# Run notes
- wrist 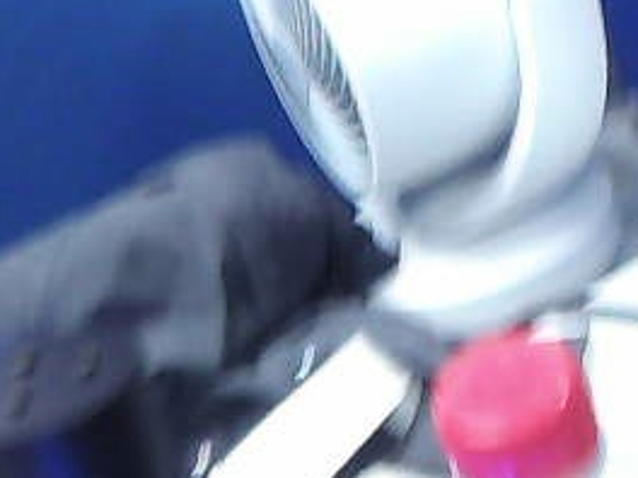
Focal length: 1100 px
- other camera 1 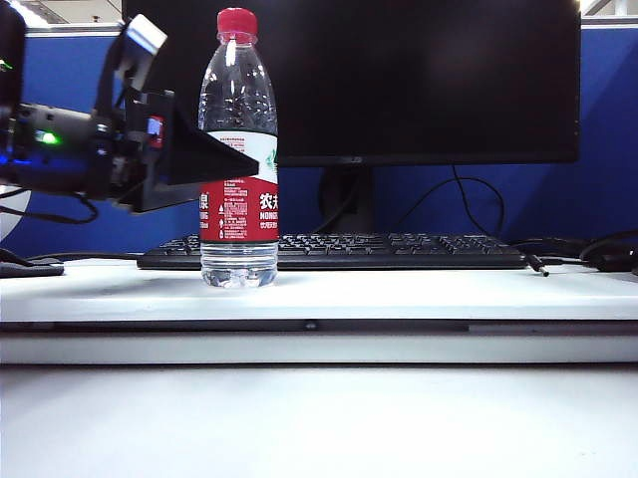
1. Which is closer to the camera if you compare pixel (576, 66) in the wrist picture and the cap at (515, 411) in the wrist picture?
cap at (515, 411) in the wrist picture
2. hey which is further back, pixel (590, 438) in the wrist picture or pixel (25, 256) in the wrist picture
pixel (25, 256) in the wrist picture
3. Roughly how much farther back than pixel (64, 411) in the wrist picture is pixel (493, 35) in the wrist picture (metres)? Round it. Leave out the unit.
0.27
